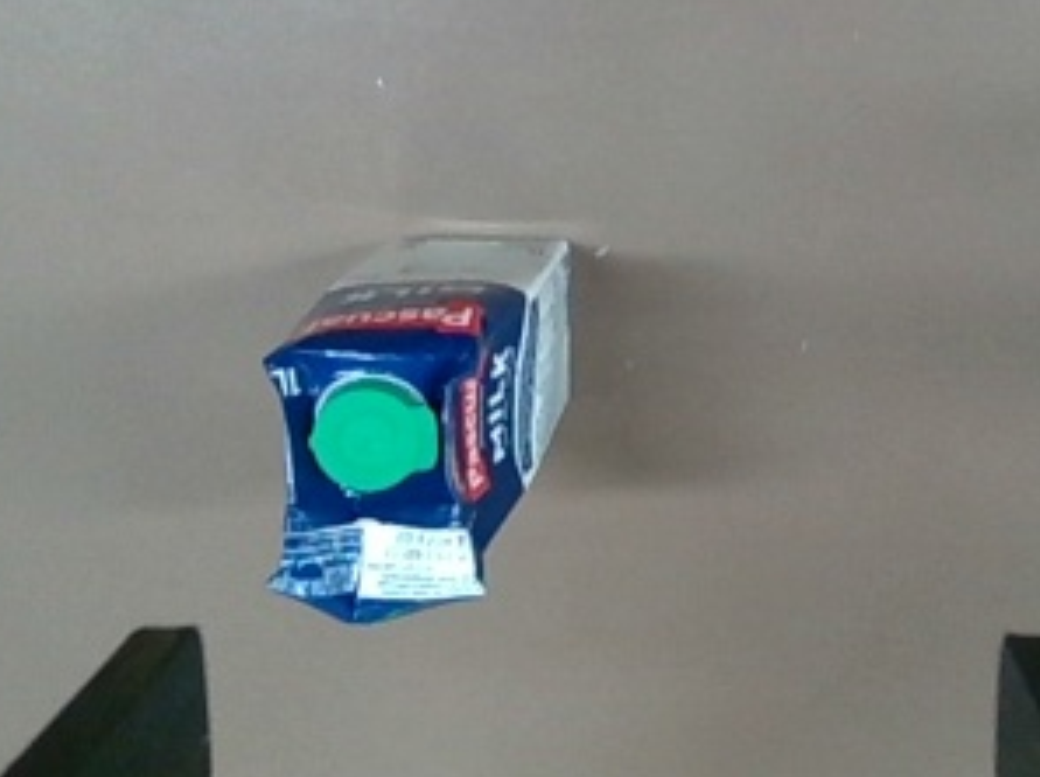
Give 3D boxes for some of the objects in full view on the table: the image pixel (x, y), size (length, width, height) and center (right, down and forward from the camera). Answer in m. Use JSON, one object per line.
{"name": "blue milk carton", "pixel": [425, 393], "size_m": [0.084, 0.071, 0.199], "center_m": [-0.021, -0.005, 0.488]}

